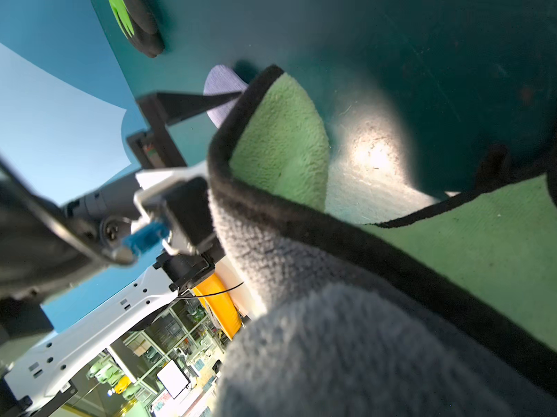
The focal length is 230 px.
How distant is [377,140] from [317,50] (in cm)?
8.0

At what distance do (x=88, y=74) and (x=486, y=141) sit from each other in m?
0.693

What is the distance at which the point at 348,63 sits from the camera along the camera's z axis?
0.165m

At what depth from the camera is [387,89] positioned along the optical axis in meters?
0.155

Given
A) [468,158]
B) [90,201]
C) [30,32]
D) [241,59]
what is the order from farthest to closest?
[30,32] → [241,59] → [90,201] → [468,158]

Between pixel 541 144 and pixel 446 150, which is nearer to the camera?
pixel 541 144

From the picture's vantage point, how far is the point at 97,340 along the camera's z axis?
388mm

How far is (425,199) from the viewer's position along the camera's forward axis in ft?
0.567

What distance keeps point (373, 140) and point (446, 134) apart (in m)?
0.051

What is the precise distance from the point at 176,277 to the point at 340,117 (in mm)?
405

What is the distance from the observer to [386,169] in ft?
0.601

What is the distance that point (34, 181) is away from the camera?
552mm

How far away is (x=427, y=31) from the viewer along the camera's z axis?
12.5cm

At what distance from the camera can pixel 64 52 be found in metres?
0.489

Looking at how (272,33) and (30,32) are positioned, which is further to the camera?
(30,32)

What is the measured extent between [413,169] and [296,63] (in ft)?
0.413

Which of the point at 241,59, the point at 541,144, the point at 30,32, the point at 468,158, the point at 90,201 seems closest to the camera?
the point at 541,144

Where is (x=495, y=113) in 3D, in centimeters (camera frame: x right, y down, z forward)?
(12.3, -5.0, 12.1)

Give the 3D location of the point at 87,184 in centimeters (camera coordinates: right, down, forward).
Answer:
(-46.6, -5.7, 61.8)

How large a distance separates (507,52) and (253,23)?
18.6 centimetres

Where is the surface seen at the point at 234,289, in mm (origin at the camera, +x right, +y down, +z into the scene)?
(-132, 237, 751)

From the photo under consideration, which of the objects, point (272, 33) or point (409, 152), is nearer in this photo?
point (409, 152)

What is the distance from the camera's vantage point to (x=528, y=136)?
0.116 m
